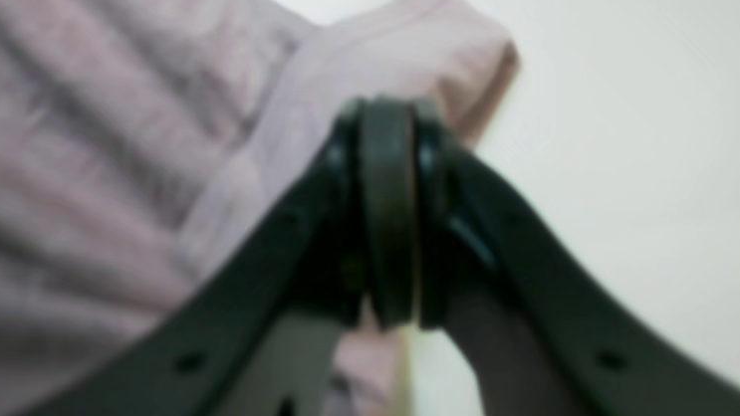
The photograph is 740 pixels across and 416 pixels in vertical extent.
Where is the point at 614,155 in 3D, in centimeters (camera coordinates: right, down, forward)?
(9.9, -2.1, 21.3)

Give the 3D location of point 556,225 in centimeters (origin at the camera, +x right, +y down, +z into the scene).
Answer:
(7.2, 0.7, 20.7)

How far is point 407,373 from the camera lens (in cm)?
19.6

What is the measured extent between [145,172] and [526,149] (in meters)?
0.14

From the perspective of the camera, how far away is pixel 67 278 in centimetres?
19.5

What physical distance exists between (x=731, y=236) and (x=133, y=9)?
0.817 ft

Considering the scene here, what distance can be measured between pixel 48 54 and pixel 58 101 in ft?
0.06

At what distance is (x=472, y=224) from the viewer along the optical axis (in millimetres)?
84

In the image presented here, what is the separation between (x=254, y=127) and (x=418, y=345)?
0.10 m

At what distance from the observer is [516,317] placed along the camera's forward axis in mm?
69

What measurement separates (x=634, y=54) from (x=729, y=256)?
0.298 feet

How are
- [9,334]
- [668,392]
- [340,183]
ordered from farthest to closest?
[9,334]
[340,183]
[668,392]

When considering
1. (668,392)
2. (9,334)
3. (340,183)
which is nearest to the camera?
(668,392)

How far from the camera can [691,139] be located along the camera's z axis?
0.699 ft

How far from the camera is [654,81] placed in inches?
8.66

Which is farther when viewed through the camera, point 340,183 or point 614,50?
point 614,50

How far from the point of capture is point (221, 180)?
0.652 ft

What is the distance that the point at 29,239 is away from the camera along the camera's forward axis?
0.20 meters

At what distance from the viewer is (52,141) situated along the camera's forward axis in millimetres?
209

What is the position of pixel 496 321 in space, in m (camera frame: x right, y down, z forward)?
(0.018, 0.016, 0.078)

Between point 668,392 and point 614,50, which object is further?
point 614,50

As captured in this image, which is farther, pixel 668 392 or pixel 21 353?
pixel 21 353
